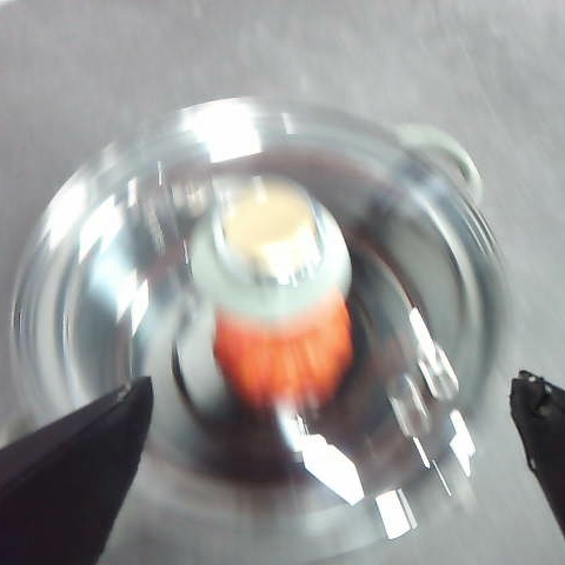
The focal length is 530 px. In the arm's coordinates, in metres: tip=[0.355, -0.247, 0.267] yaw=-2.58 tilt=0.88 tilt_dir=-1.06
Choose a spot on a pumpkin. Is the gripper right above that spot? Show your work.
Pumpkin: at (284, 349)
Where the gripper would land: (321, 482)
Gap right in the image ≈ -0.019 m
Gap up in the image ≈ 0.063 m
Image right, in the arm's axes = (cos(yaw), sin(yaw)) = (cos(-2.58), sin(-2.58)) = (-0.846, -0.533)
Image up, in the arm's axes = (-sin(yaw), cos(yaw)) = (0.533, -0.846)
Move = gap right × image right + gap up × image up = -0.019 × (-0.846, -0.533) + 0.063 × (0.533, -0.846) = (0.050, -0.043) m
New position = tip + move = (0.355, -0.247) + (0.050, -0.043) = (0.405, -0.290) m
Length of the move = √(0.050² + (-0.043)²) = 0.066 m
Lined up (within 0.02 m)? 0.066 ≥ 0.02, so no
